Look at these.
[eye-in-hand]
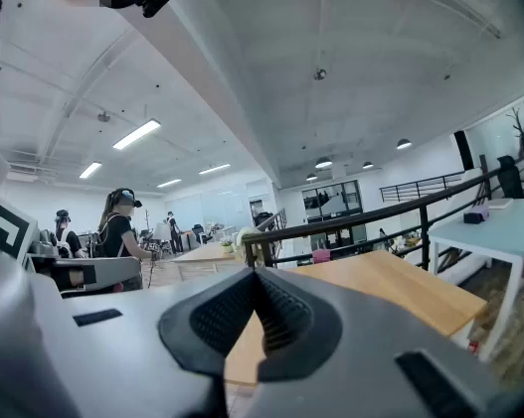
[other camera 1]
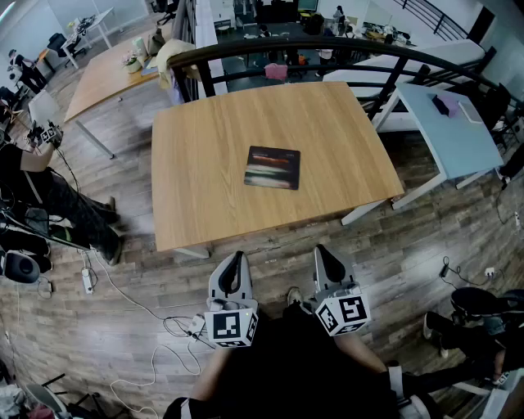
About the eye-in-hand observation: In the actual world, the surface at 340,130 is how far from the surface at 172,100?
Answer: 16.3 ft
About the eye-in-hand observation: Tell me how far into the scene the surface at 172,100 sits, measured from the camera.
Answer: 7.5 ft
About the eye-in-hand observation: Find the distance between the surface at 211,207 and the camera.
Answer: 19.5 ft
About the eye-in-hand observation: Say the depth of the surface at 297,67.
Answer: 6.5 ft
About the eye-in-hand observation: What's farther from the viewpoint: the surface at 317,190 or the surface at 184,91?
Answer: the surface at 317,190
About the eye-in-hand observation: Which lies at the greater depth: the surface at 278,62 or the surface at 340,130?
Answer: the surface at 340,130
